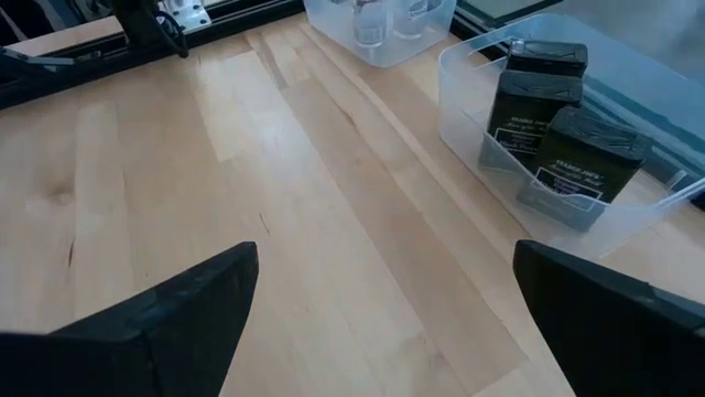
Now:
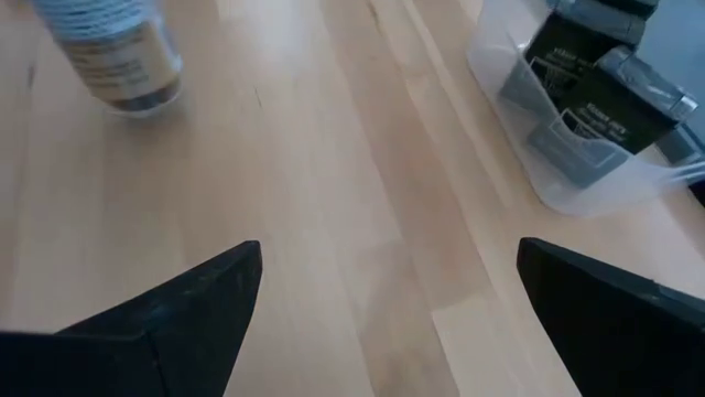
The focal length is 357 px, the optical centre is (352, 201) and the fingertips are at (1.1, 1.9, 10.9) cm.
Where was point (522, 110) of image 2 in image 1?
[505, 171]
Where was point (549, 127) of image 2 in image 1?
[531, 185]
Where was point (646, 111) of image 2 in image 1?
[608, 158]
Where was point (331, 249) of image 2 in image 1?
[358, 355]
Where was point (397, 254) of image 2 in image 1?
[424, 348]
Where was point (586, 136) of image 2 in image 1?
[566, 187]
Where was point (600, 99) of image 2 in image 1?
[565, 154]
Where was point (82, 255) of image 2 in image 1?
out of view
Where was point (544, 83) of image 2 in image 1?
[513, 147]
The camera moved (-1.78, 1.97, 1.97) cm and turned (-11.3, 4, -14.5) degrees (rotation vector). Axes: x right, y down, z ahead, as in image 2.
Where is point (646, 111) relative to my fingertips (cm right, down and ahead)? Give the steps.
Same point in image 1: (608, 158)
Lens distortion: small
Without the rotation = (608, 158) rotated by (11.3, -4, 14.5) degrees = (589, 151)
Disparity in x = 589 - 646 = -57 px
Pixels from centre = 589 - 352 = 237 px
Depth = (focal length * move right - pixels from centre * move ahead) / disparity = (357 * (-1.78) - 237 * 1.97) / (-57) = (-635.46 - 466.89) / (-57) = -1102.35 / (-57) = 19.3 cm
Right of the camera ~ 16.1 cm
Down from the camera ~ -4.9 cm
From the fingertips = (right, down, depth) - fingertips = (16.1, -4.9, 19.3) - (1.1, 1.9, 10.9) = (15.0, -6.8, 8.4) cm
Between the fingers? no
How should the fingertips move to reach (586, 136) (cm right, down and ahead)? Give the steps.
Same point in image 1: (566, 187)
Lens distortion: small
Without the rotation = (566, 187) rotated by (11.3, -4, 14.5) degrees = (542, 168)
Disparity in x = 542 - 586 = -44 px
Pixels from centre = 542 - 352 = 190 px
Depth = (focal length * move right - pixels from centre * move ahead) / disparity = (357 * (-1.78) - 190 * 1.97) / (-44) = (-635.46 - 374.3) / (-44) = -1009.76 / (-44) = 22.9 cm
Right of the camera ~ 15.2 cm
Down from the camera ~ -4.2 cm
From the fingertips = (right, down, depth) - fingertips = (15.2, -4.2, 22.9) - (1.1, 1.9, 10.9) = (14.1, -6.1, 12.0) cm
Between the fingers? no
